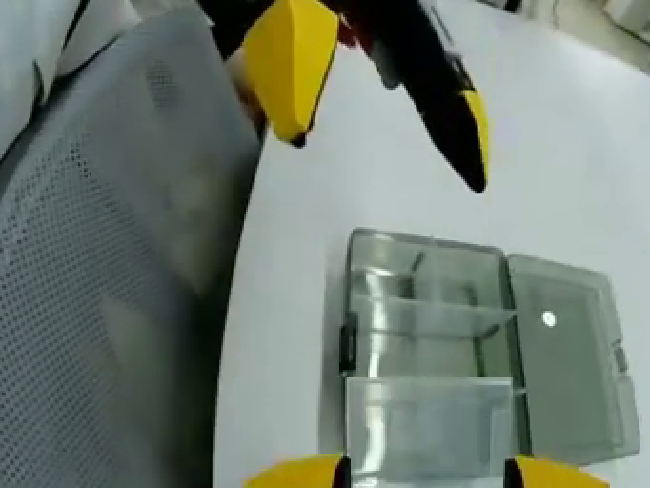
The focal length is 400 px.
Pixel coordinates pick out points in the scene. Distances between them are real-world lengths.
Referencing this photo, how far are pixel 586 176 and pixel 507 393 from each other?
13.13 inches

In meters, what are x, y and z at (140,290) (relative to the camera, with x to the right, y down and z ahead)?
(-0.124, 0.027, 0.246)

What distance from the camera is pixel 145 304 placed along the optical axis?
0.817 ft

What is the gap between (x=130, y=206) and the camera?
0.243 metres

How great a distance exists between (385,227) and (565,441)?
22.2 cm

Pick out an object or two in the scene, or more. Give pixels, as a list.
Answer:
- clear divider [427, 441]

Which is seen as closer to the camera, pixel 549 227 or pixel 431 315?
pixel 431 315

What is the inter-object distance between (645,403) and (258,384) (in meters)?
0.339

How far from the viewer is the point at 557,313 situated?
278mm

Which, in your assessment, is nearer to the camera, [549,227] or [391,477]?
[391,477]

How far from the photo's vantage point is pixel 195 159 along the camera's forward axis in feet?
0.978

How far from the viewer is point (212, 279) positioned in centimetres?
31.0

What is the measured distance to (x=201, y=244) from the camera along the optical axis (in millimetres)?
307

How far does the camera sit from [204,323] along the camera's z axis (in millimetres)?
291

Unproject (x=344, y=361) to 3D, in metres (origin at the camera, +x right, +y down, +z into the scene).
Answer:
(0.010, 0.069, 0.232)

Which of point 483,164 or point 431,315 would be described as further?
point 431,315

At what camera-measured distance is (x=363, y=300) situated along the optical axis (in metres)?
0.242

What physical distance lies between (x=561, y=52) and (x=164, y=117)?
0.702 metres
